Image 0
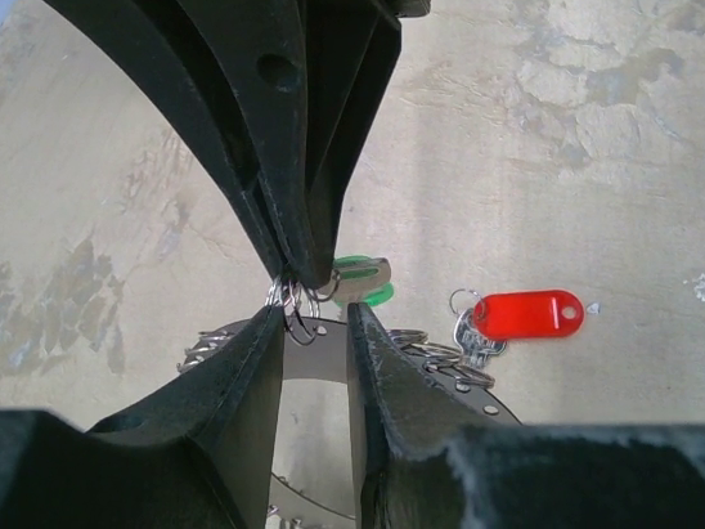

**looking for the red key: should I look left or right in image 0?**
Right

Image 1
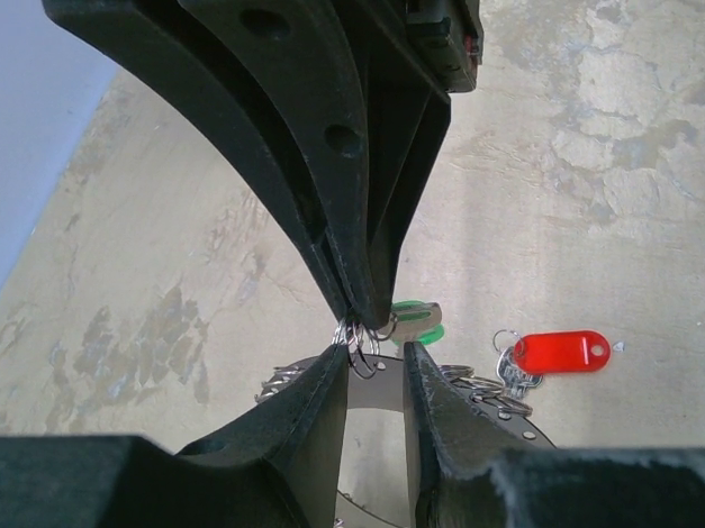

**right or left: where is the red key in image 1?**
Right

